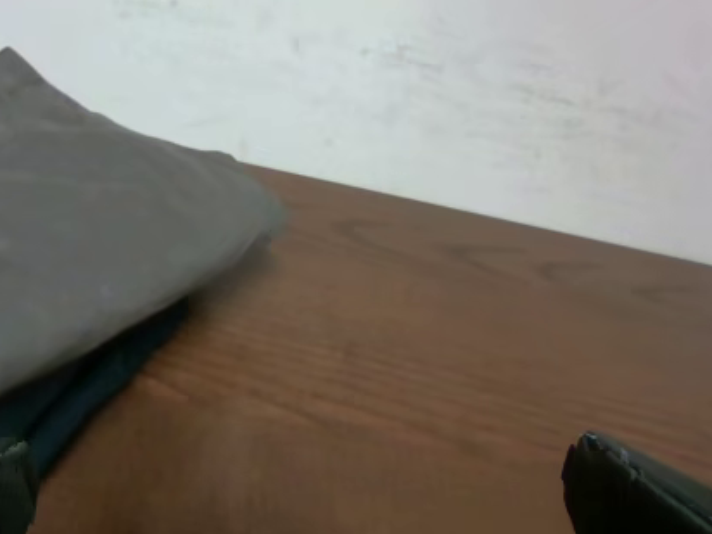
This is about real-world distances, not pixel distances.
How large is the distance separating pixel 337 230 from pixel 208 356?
0.216 m

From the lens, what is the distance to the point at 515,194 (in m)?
0.631

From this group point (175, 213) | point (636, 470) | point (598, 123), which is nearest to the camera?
point (636, 470)

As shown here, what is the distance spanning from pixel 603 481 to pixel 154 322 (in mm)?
266

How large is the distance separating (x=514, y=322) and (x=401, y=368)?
0.436 feet

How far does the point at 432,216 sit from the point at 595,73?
208 millimetres

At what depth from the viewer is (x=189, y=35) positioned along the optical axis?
0.529 meters

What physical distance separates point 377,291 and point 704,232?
0.435m

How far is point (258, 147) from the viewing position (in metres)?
0.591

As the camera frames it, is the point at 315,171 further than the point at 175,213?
Yes

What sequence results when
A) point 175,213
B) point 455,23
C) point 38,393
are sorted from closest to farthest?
point 38,393
point 175,213
point 455,23

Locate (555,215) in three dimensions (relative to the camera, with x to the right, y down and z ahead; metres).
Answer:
(0.220, -0.058, 0.647)

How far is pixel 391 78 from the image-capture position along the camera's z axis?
0.560 meters

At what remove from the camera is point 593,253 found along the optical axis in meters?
0.634

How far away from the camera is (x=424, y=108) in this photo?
57.7cm

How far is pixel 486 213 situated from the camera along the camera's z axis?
2.105 feet

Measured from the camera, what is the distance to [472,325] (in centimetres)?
45.0

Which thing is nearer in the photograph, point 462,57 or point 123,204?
point 123,204

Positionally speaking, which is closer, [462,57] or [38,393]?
[38,393]

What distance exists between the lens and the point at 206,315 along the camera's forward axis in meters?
0.372

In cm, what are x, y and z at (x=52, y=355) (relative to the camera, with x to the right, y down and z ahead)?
(-11.6, 3.4, 20.4)

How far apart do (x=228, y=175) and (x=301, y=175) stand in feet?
0.842

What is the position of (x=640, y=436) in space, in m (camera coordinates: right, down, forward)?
(0.188, 0.113, 0.391)
